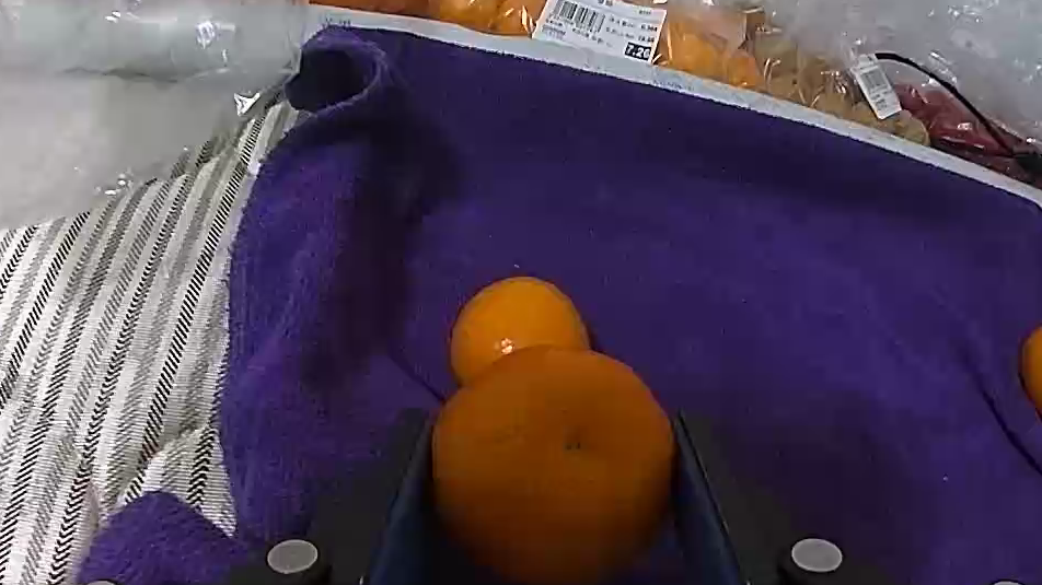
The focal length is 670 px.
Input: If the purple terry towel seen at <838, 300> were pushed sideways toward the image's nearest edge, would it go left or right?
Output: Right
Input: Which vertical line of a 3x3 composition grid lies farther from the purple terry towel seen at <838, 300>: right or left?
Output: Left
